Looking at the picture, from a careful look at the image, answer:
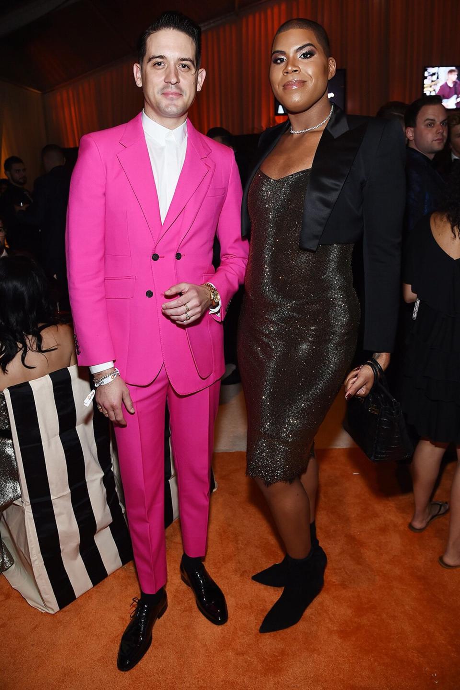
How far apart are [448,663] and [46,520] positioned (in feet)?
4.84

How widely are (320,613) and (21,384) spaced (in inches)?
54.2

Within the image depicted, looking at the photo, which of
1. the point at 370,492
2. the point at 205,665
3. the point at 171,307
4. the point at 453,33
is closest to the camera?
the point at 171,307

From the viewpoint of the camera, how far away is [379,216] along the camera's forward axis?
5.16ft

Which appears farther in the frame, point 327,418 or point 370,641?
point 327,418

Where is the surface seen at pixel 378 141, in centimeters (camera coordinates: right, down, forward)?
(43, -59, 156)

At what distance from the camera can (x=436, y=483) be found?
2838mm

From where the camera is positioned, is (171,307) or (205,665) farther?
(205,665)

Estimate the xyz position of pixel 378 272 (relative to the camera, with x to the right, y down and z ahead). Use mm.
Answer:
(448, -217, 1625)

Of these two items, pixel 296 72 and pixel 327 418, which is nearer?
pixel 296 72

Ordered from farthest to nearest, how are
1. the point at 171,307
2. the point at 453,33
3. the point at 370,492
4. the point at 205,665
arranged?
the point at 453,33
the point at 370,492
the point at 205,665
the point at 171,307

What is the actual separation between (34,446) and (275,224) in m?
1.11

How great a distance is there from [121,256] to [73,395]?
0.59 meters

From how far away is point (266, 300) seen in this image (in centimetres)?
176

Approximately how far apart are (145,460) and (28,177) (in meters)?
11.0

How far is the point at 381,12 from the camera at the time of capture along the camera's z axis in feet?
34.4

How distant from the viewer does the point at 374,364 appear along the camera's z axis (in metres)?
1.69

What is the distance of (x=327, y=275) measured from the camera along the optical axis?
1674 millimetres

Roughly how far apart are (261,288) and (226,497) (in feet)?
4.67

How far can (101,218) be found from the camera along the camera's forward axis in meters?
1.58

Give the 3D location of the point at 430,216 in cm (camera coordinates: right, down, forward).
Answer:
(81, -52, 217)

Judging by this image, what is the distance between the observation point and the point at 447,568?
7.32 ft

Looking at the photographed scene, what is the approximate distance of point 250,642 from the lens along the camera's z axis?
1910 mm
